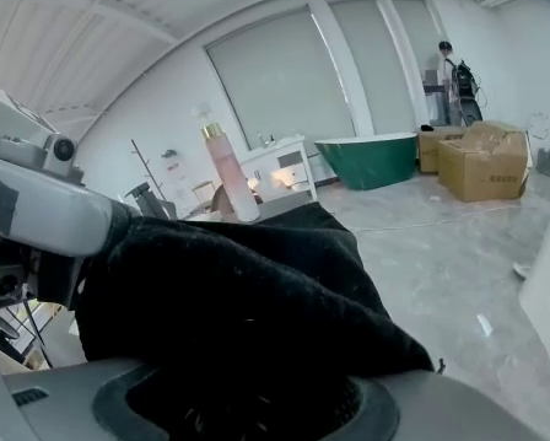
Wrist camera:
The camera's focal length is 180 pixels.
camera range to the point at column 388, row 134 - 93.1 in
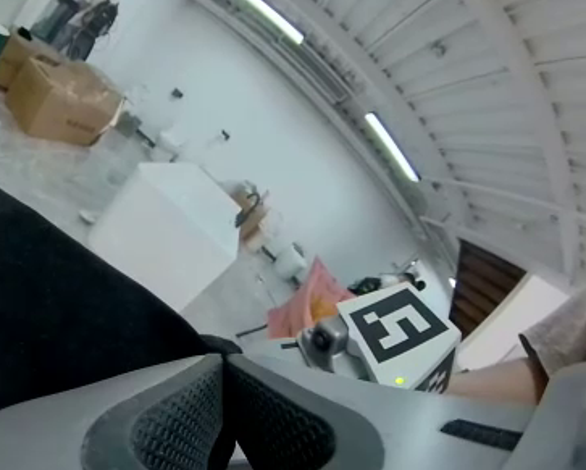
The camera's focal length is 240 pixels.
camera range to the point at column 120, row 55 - 114.6 in
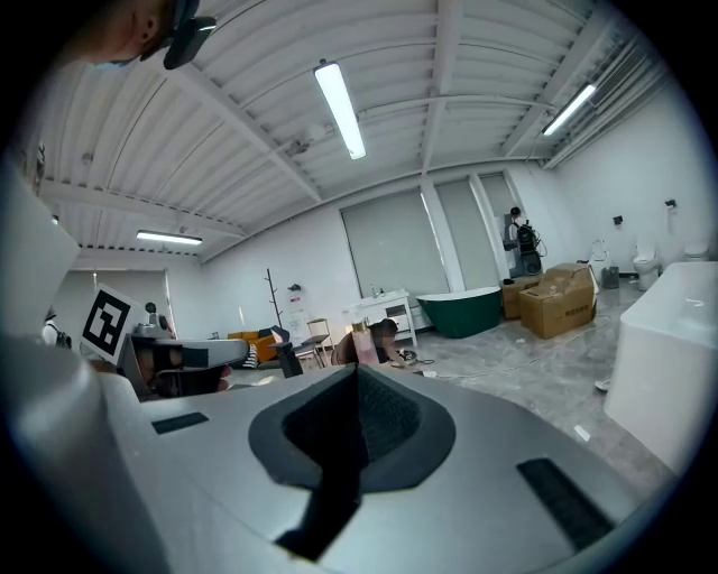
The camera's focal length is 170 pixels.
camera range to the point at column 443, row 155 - 95.9 in
